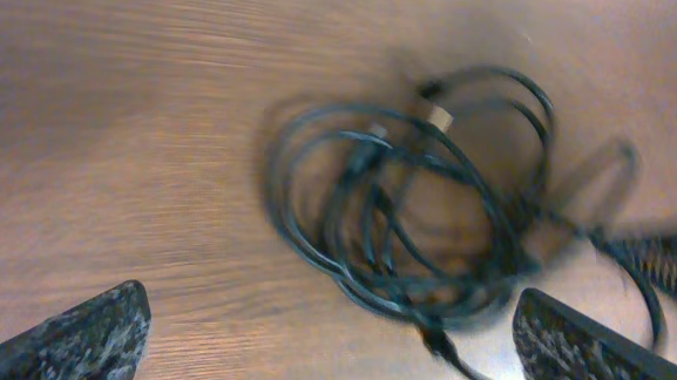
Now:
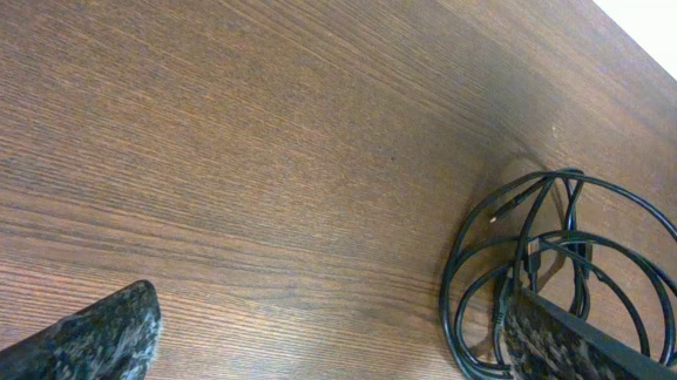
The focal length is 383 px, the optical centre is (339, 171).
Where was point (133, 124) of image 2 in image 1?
[43, 193]
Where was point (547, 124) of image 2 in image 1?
[515, 32]
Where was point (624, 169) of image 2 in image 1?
[645, 43]
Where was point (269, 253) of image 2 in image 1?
[217, 270]
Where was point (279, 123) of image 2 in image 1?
[190, 141]
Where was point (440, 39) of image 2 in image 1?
out of view
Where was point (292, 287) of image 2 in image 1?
[253, 297]
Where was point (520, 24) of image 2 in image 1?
out of view
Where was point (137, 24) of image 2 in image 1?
[23, 102]
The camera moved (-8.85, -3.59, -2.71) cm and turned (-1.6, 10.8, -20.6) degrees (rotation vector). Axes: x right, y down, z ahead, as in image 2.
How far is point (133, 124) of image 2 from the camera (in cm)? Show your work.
Same point in image 1: (43, 193)
Lens distortion: small
Corrected for the turn = (43, 193) rotated by (1.6, -10.8, 20.6) degrees = (-77, 45)
Parallax in x = -77 − 133 = -210 px
Pixels from centre = -77 − 339 = -416 px
Depth = (focal length × move right − pixels from centre × move ahead) ÷ parallax = (383 × (-8.85) − (-416) × (-2.71)) ÷ (-210) = (-3389.55 − 1127.36) ÷ (-210) = -4516.91 ÷ (-210) = 21.5 cm
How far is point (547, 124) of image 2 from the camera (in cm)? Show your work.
Same point in image 1: (515, 32)
Lens distortion: small
Corrected for the turn = (515, 32) rotated by (1.6, -10.8, 20.6) degrees = (472, 85)
Parallax in x = 472 − 547 = -75 px
Pixels from centre = 472 − 339 = 133 px
Depth = (focal length × move right − pixels from centre × move ahead) ÷ parallax = (383 × (-8.85) − 133 × (-2.71)) ÷ (-75) = (-3389.55 − (-360.43)) ÷ (-75) = -3029.12 ÷ (-75) = 40.4 cm
